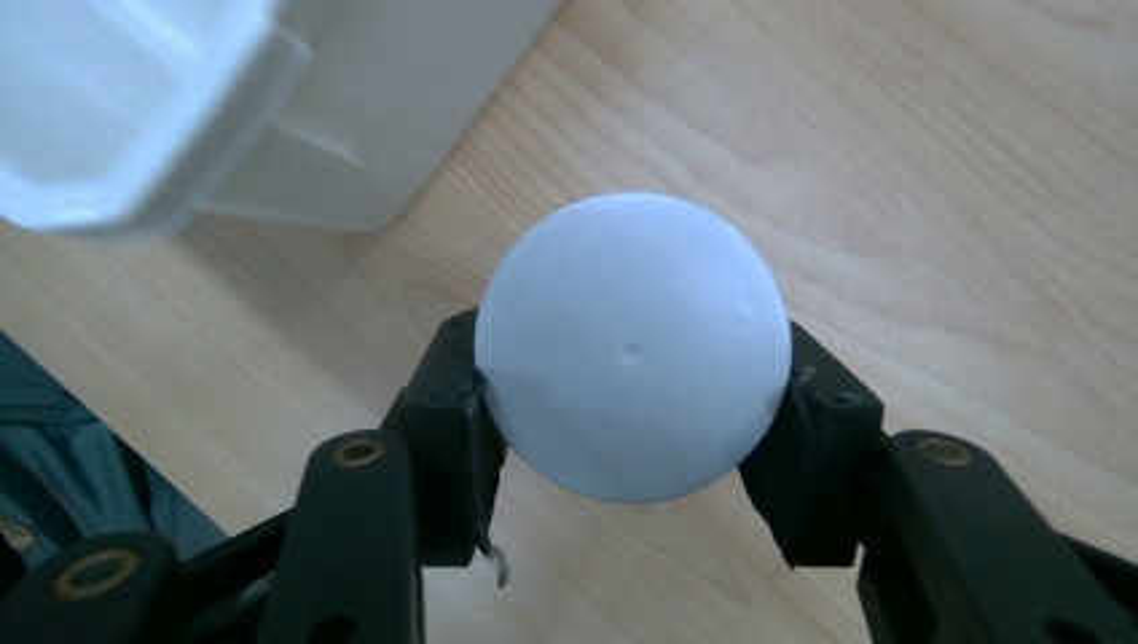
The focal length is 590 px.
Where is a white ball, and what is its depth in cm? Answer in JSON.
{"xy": [634, 331], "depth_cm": 8.0}
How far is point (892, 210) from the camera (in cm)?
20.3
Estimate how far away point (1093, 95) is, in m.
0.195
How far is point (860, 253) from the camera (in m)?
0.204
